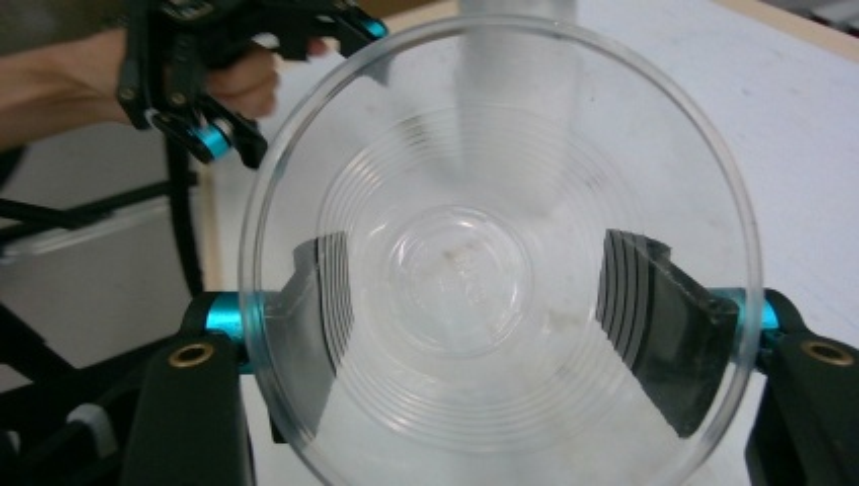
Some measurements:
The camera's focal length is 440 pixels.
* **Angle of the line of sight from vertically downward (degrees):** 41°
